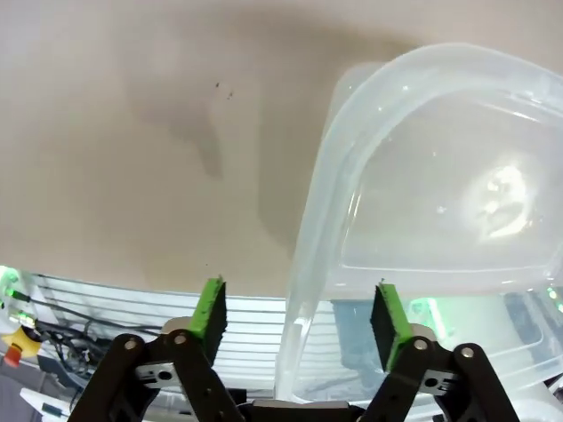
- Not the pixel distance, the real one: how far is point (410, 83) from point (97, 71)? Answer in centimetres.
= 16.5
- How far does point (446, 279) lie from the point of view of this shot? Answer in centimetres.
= 23.9
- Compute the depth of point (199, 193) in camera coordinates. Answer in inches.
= 7.3
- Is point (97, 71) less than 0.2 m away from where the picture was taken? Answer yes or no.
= Yes.
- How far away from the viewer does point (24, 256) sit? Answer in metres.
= 0.212
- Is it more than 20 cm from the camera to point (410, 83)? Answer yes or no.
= No.
